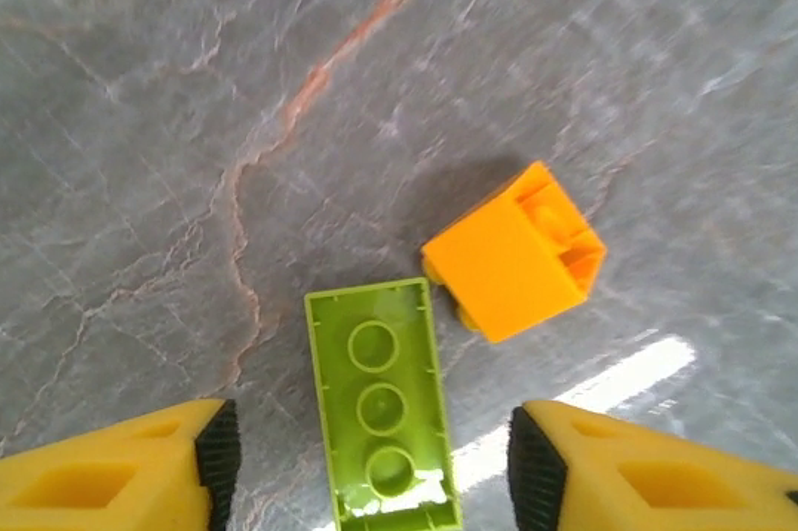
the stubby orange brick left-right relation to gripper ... Right
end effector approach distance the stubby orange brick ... 2.1 in
